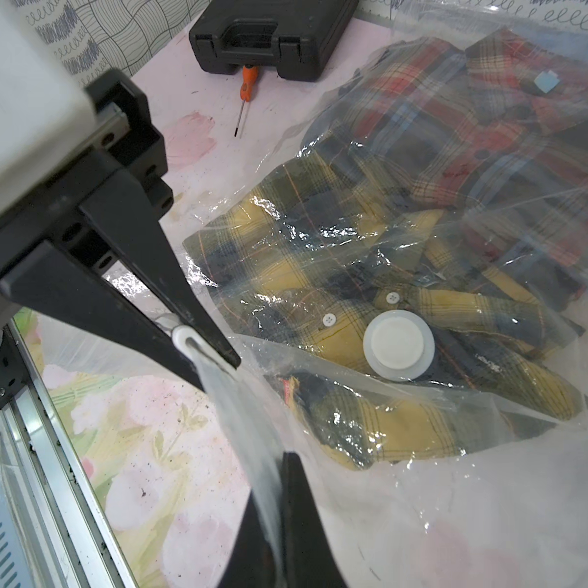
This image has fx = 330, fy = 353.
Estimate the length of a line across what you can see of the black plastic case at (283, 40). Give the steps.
True size ≈ 24.0 cm
Edges: (190, 40), (338, 40)
Size in pixels = 338 - 190 = 148 px
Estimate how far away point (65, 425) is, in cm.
40.3
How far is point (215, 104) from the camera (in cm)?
55.9
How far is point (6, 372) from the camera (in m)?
0.45
